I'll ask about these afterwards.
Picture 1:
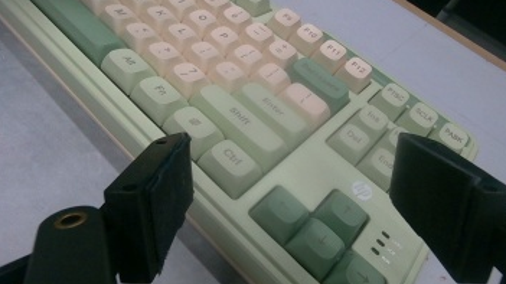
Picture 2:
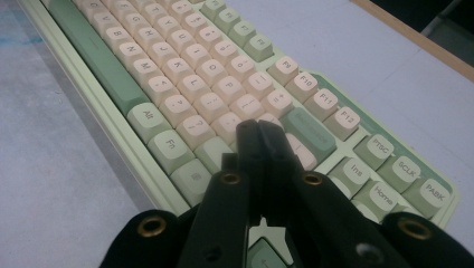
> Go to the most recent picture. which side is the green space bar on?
left
